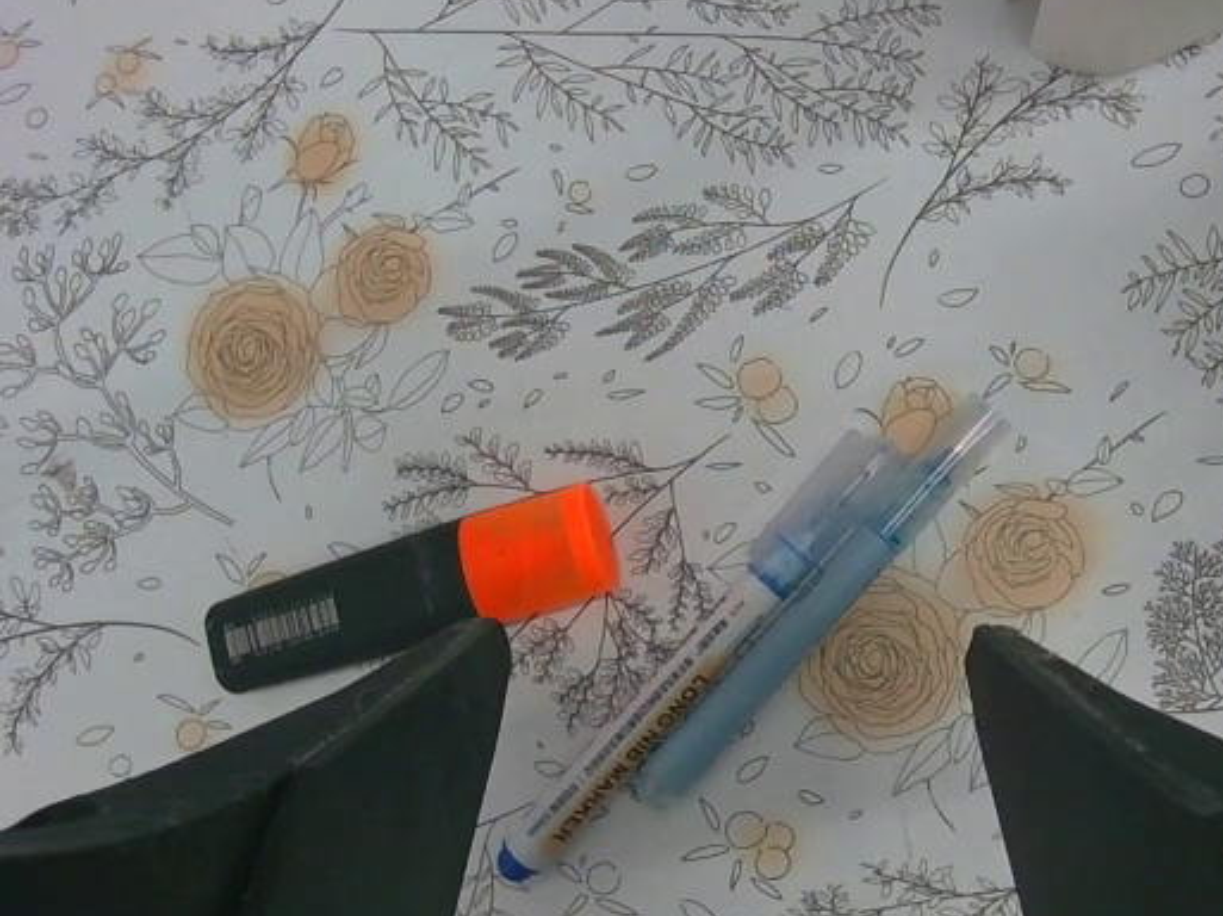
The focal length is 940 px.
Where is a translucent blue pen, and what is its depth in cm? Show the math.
Pixel: (930, 480)
Endpoints: (643, 799), (991, 409)
Size in the image = sqrt((991 - 643)^2 + (799 - 409)^2) = 523 px
True size ≈ 11.9 cm
Distance from the camera = focal length * true size / size in the image = 940 * 11.9 / 523 = 21.4 cm
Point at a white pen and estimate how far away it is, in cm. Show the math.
Pixel: (823, 511)
Endpoints: (508, 878), (883, 443)
Size in the image = sqrt((883 - 508)^2 + (878 - 443)^2) = 574 px
True size ≈ 13.3 cm
Distance from the camera = focal length * true size / size in the image = 940 * 13.3 / 574 = 21.8 cm
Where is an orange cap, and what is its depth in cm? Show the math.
Pixel: (537, 556)
Endpoints: (466, 576), (610, 534)
Size in the image = sqrt((610 - 466)^2 + (576 - 534)^2) = 150 px
True size ≈ 3.5 cm
Distance from the camera = focal length * true size / size in the image = 940 * 3.5 / 150 = 21.9 cm
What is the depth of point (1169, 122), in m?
0.22
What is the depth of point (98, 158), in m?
0.26
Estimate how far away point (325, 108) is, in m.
0.25
